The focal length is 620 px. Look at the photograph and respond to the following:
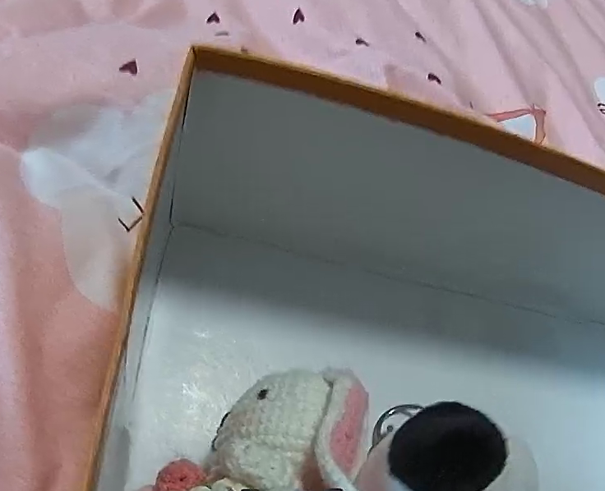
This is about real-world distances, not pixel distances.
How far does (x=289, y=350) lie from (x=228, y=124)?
109 millimetres

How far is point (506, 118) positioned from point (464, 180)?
228 mm

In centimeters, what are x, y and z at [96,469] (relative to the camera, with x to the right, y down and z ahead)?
(-5.2, 5.4, 13.9)

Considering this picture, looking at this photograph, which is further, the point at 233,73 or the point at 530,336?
the point at 530,336

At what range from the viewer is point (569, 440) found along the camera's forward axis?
0.30m

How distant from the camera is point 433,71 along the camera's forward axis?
42.4cm

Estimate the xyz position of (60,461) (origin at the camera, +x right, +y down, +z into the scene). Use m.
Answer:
(-0.092, 0.079, 0.209)

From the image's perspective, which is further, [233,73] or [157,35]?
[157,35]

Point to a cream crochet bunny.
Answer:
(284, 428)

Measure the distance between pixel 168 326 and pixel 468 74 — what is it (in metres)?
0.33

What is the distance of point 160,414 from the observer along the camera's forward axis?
0.25 meters

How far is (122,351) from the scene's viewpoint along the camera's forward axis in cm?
15.9

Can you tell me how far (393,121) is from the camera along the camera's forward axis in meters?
0.23

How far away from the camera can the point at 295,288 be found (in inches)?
11.90

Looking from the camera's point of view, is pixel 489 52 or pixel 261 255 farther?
pixel 489 52

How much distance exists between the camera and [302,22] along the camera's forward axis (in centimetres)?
44.9

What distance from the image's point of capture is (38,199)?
0.877 feet

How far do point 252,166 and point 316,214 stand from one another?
0.04 m
